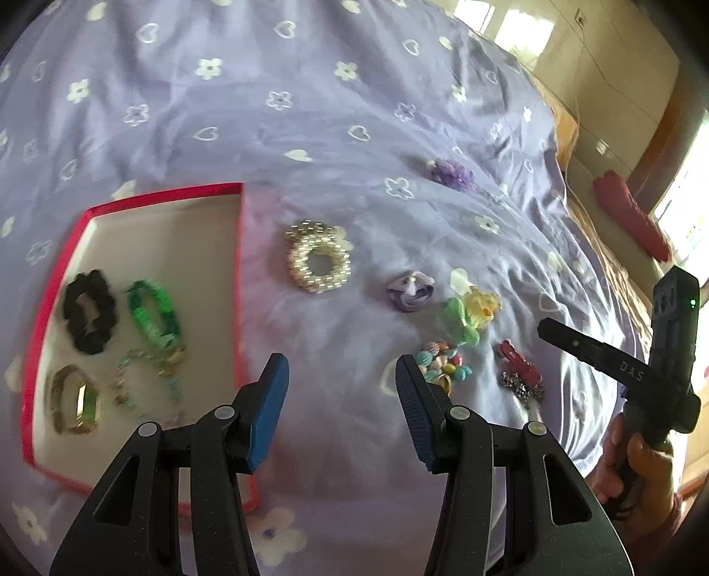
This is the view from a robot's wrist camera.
Do you see a red box anywhere? Yes or no? Answer: yes
